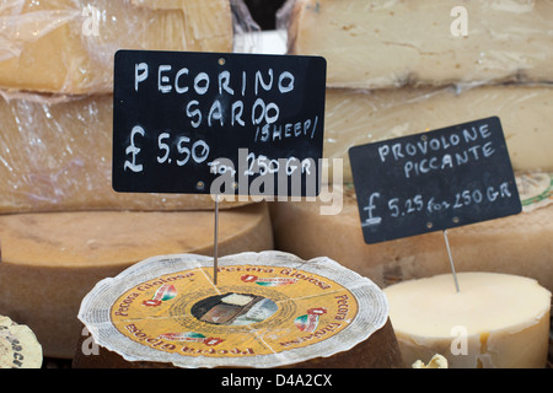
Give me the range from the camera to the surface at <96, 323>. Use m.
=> The camera is 0.556 meters from the surface at <96, 323>.
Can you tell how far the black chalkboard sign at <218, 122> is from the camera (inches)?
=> Close to 23.3 inches.
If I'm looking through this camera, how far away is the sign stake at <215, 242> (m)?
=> It's roughly 0.608 meters from the lens.
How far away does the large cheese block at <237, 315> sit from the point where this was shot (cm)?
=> I'd estimate 56.9 centimeters.
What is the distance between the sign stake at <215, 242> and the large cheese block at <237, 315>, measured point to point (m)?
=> 0.054 meters
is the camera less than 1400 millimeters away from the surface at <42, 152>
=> Yep.
